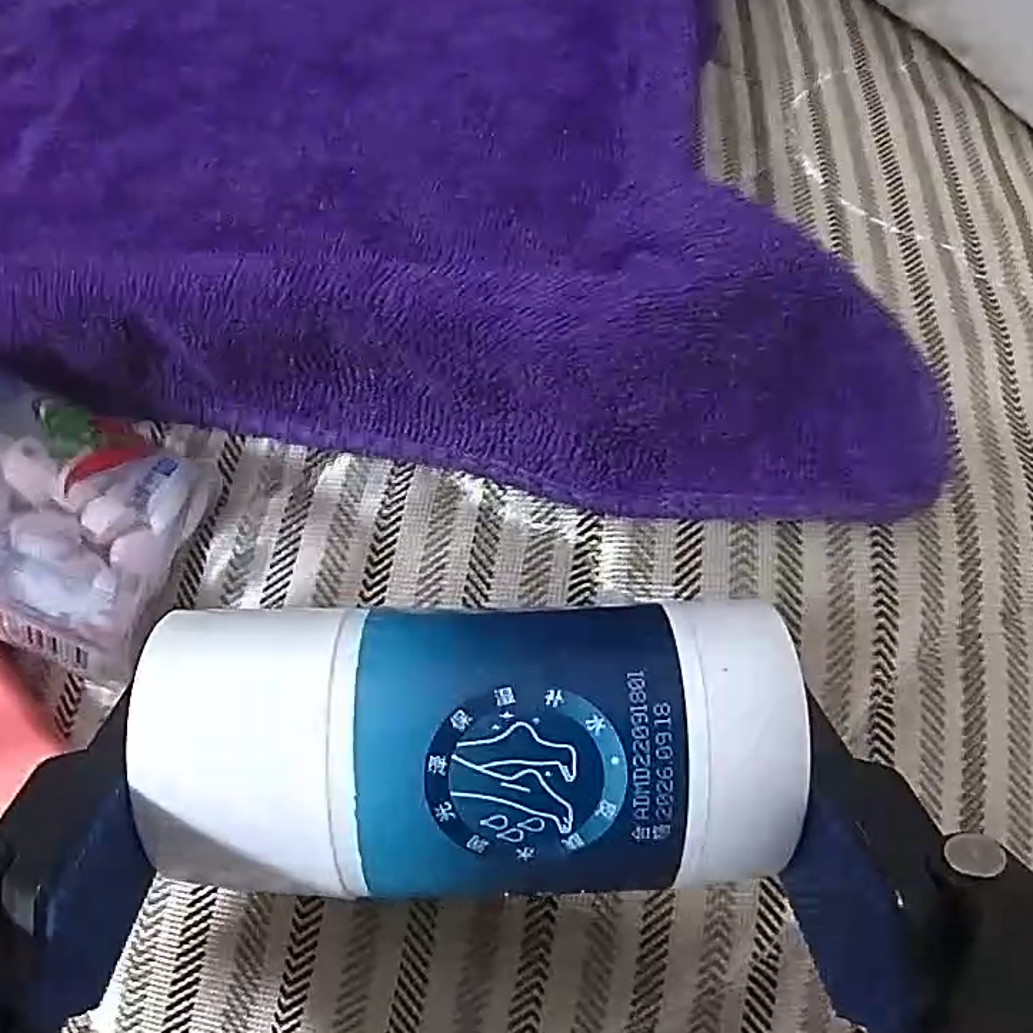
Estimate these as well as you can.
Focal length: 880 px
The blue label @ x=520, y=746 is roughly 0.034 meters across.
